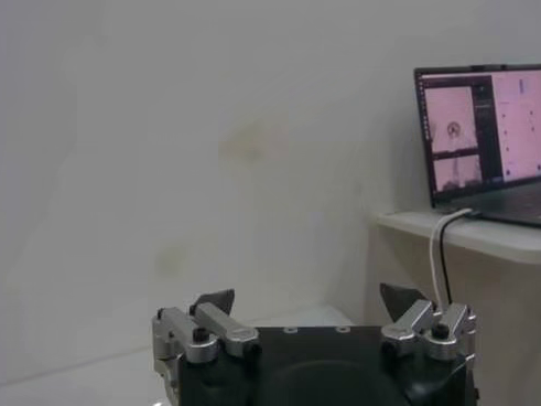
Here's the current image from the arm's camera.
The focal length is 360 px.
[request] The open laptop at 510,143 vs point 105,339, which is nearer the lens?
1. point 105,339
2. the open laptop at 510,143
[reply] 1. point 105,339
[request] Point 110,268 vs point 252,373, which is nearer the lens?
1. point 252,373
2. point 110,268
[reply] 1. point 252,373
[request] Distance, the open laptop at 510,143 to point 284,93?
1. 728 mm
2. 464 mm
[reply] 2. 464 mm
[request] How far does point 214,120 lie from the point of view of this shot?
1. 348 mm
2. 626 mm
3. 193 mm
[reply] 2. 626 mm
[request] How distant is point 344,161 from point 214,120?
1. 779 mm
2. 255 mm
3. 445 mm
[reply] 2. 255 mm
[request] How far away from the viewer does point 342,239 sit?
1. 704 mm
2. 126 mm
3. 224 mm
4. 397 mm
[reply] 1. 704 mm
